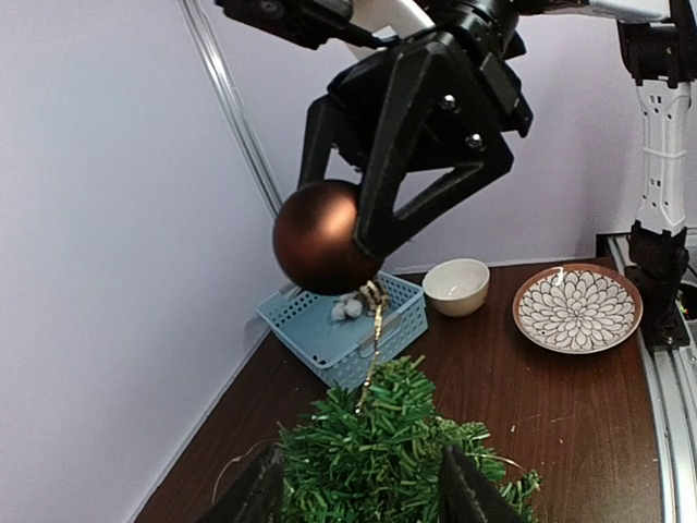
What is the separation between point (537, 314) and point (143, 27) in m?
0.923

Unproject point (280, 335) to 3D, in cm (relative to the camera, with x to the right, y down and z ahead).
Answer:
(-13.9, 11.0, 63.7)

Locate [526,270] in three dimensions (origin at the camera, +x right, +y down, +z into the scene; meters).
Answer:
(0.322, -0.005, 0.650)

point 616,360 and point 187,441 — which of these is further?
point 187,441

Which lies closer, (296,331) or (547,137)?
(547,137)

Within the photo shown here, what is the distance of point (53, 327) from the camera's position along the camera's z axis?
41.3 cm

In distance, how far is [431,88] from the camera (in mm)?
121

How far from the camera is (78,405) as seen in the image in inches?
16.81

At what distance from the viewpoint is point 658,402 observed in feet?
1.076

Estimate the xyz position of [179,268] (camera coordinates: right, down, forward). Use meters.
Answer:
(-0.338, -0.009, 0.635)

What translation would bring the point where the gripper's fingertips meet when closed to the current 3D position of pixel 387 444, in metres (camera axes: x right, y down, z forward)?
(0.013, 0.027, 0.066)

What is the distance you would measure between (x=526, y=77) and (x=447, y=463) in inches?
26.04

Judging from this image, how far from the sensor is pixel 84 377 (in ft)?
1.459

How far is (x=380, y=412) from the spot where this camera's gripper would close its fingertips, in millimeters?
67

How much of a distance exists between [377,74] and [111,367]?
58.7cm

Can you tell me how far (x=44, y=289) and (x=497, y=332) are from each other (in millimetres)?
707

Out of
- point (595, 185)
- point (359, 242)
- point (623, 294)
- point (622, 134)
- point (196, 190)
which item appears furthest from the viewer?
point (196, 190)

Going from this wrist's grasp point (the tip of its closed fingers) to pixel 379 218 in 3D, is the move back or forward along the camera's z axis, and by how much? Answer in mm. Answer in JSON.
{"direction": "forward", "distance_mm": 35}

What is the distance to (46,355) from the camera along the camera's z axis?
395mm

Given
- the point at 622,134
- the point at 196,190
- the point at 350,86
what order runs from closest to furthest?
the point at 350,86, the point at 622,134, the point at 196,190

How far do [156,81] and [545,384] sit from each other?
2.828ft

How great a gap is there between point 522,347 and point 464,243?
31.8 cm

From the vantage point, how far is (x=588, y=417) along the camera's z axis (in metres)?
0.364

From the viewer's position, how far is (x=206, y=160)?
0.707m

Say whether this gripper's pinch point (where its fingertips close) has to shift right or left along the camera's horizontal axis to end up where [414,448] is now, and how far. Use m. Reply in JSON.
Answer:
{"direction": "right", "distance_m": 0.026}

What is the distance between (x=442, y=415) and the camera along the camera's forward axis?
0.458 meters

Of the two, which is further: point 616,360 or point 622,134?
point 622,134
